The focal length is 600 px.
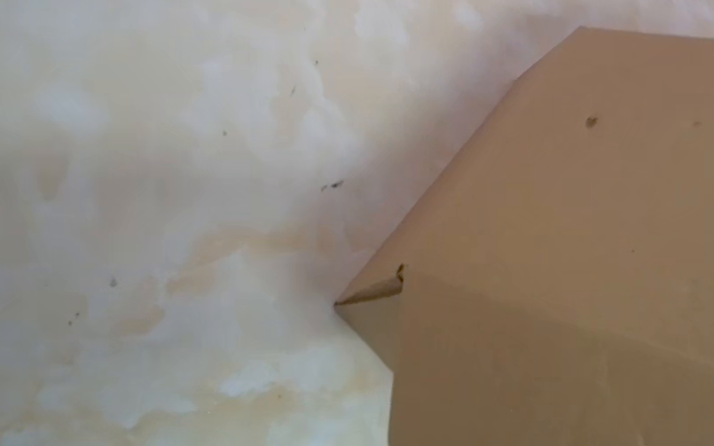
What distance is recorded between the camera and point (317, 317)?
222mm

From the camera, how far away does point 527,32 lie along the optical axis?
0.304 meters

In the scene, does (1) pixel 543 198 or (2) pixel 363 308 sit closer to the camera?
(1) pixel 543 198

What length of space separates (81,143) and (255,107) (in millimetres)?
55

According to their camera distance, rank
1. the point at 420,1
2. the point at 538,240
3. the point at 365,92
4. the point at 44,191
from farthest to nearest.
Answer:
1. the point at 420,1
2. the point at 365,92
3. the point at 44,191
4. the point at 538,240

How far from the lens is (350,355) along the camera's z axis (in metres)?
0.225

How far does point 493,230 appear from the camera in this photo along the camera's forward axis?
18.0 centimetres

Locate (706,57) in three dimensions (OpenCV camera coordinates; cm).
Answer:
(13.7, -6.1, 20.9)

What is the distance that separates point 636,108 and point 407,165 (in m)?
0.096

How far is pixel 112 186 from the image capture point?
0.661 feet

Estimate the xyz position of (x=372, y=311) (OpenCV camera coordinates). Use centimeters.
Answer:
(0.7, 2.8, 20.6)

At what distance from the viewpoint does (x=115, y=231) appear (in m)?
0.200

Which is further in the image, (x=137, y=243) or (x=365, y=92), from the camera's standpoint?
(x=365, y=92)

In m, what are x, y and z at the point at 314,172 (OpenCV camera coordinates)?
(-0.014, -0.018, 0.233)

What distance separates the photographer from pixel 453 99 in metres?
0.271

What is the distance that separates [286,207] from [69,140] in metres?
0.067

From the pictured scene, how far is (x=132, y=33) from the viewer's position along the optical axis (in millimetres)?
213

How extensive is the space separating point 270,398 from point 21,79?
4.58 inches

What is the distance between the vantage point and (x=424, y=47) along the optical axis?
0.881ft

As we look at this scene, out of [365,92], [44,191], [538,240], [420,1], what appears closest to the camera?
[538,240]

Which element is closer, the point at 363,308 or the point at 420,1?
the point at 363,308

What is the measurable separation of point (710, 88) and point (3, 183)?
22.5 cm

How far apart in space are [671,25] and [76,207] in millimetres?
372
